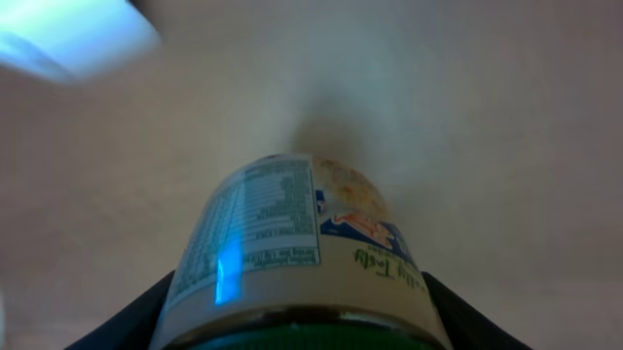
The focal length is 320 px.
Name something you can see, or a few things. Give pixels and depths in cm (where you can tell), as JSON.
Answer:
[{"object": "scanner", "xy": [73, 34], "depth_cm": 19.1}, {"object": "jar", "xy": [293, 244]}]

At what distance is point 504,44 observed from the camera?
196mm

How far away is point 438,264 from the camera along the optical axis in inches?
8.69

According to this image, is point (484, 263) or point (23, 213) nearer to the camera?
point (484, 263)

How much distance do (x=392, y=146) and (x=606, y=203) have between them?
0.14 metres

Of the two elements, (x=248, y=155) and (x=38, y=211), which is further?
(x=38, y=211)

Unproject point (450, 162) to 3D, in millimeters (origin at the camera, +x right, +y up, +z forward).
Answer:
(95, 7, 210)

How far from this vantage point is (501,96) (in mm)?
201

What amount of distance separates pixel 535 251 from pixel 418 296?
19.9cm

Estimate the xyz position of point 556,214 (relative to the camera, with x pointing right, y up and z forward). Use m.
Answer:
(0.165, -0.027, 0.208)

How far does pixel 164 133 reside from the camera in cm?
22.5

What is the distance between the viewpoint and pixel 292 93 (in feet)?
0.70

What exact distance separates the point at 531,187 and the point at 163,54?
10.43 inches

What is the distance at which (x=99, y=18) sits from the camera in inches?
7.36

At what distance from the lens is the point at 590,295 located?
8.41 inches

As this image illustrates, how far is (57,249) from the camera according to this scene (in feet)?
0.81

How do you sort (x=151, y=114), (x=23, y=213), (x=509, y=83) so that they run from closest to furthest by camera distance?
(x=509, y=83)
(x=151, y=114)
(x=23, y=213)

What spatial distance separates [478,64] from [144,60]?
0.22m
